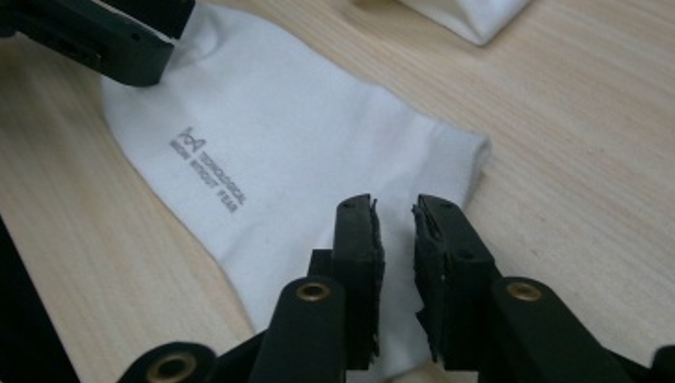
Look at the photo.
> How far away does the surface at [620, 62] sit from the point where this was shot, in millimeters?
136 millimeters.
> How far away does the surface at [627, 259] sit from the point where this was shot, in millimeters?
108 millimeters.
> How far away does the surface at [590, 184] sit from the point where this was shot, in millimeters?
119 millimeters.
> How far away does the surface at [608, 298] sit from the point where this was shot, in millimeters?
104 millimeters.
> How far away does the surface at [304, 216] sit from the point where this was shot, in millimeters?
134 millimeters.
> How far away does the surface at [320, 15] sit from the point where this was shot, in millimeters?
177 millimeters.
